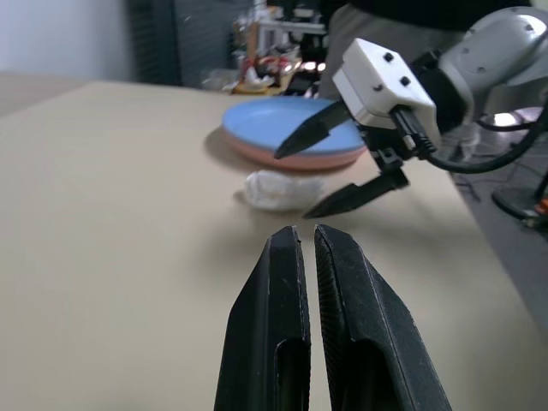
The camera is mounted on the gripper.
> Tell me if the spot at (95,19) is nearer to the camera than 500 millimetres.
No.
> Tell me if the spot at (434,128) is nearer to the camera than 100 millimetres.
No.
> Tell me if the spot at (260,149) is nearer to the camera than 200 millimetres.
No.
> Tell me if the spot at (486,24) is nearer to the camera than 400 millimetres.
Yes.
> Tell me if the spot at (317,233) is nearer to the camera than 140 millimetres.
Yes.
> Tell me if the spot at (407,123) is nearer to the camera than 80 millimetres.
No.
